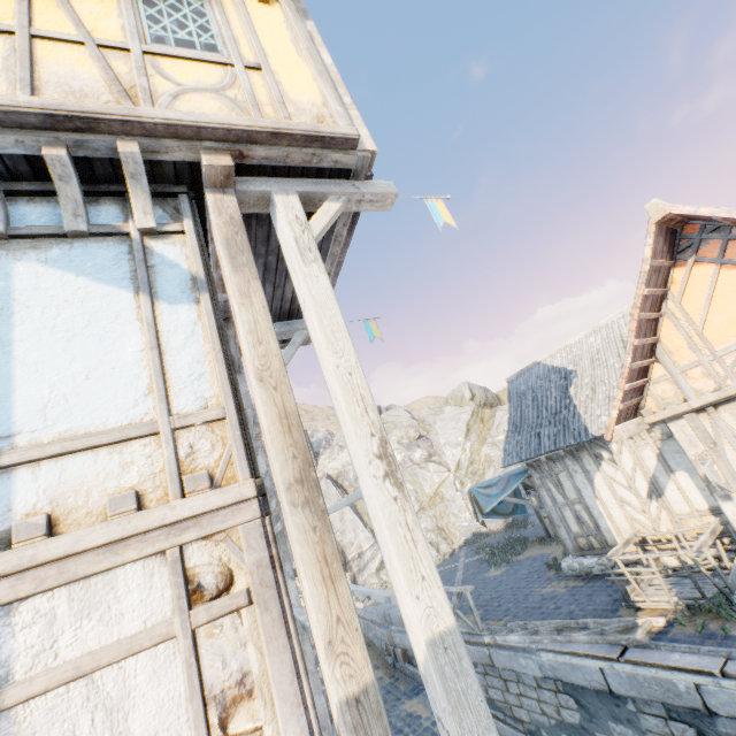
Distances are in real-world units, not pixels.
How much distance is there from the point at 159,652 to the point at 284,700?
75 centimetres

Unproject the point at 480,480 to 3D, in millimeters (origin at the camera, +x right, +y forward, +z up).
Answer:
(9664, 31719, -9664)

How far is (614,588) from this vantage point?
8.95 meters

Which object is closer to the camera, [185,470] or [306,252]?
[185,470]

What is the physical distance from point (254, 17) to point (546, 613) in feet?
40.7

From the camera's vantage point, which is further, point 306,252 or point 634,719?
point 634,719

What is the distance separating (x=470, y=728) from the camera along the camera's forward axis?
2.14 m

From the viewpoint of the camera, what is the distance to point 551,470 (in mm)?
11312

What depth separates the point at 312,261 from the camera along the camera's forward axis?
3.37 m

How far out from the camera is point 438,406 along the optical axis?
1652 inches

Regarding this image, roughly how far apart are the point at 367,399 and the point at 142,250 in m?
2.25

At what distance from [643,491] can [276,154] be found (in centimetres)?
1107

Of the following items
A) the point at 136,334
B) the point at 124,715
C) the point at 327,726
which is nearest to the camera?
the point at 124,715

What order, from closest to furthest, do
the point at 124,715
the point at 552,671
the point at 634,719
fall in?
the point at 124,715 → the point at 634,719 → the point at 552,671

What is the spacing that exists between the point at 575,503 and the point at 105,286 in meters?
12.3

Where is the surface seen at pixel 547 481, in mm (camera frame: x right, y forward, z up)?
(5617, 11484, -3535)

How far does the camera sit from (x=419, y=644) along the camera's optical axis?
2.34 metres

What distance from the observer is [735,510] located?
6.16 m

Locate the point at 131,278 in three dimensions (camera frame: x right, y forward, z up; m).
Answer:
(-1.91, 2.97, 0.72)

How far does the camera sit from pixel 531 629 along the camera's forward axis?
8.05m

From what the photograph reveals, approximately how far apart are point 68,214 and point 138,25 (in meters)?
2.11

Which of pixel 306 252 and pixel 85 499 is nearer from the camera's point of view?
pixel 85 499

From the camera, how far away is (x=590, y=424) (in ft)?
32.9
